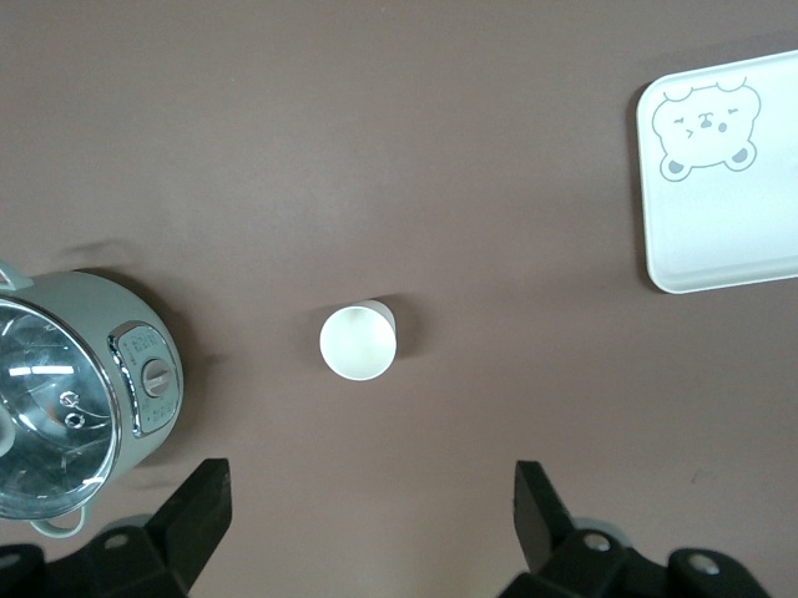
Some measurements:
If the robot picked up the tray at (718, 125), it would carry it to the cup by moving it to the left in the frame.
In image terms, the vertical direction the cup must move to reach the tray at (718, 125) is up.
